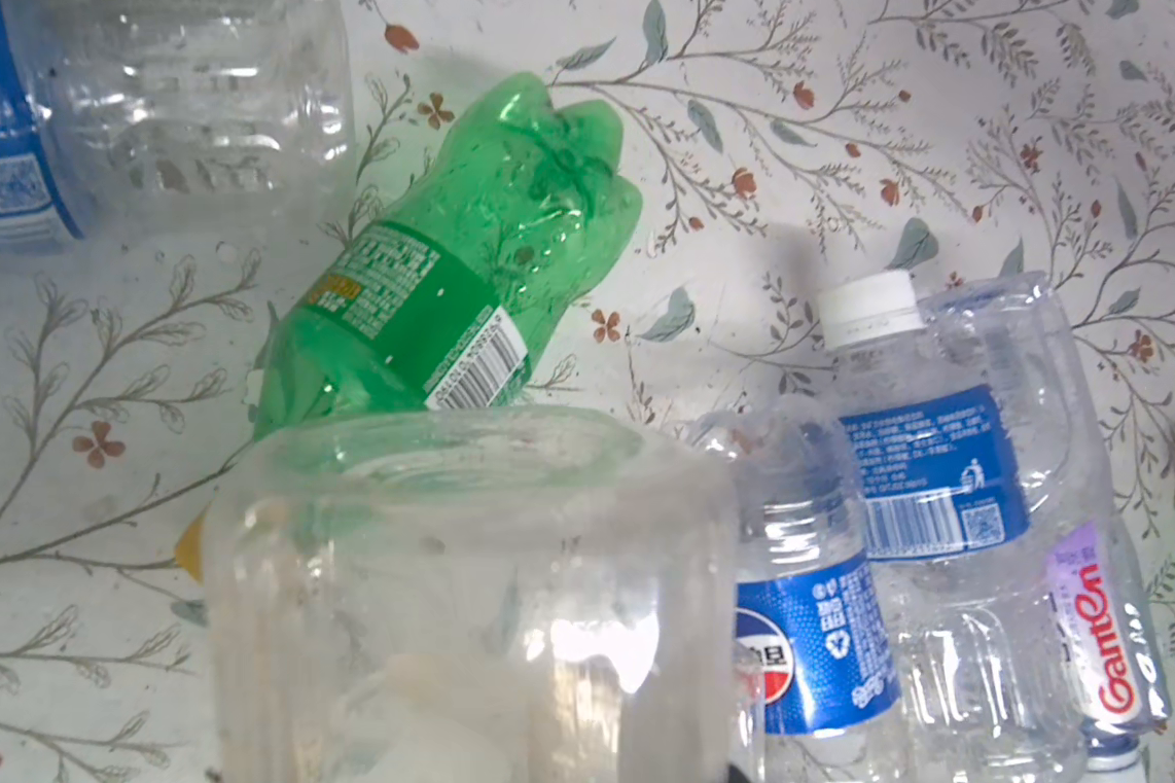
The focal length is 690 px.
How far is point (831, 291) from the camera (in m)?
0.24
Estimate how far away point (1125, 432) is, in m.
0.32
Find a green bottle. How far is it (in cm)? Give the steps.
Position in the image: (423, 322)
Opposite edges: (376, 221), (535, 360)
Size in pixels = sqrt((535 - 376)^2 + (360 - 221)^2) = 211 px
Physical size ≈ 5.3 cm
Depth = focal length * physical size / size in pixels = 690 * 5.3 / 211 = 17.3 cm
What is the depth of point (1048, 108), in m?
0.33
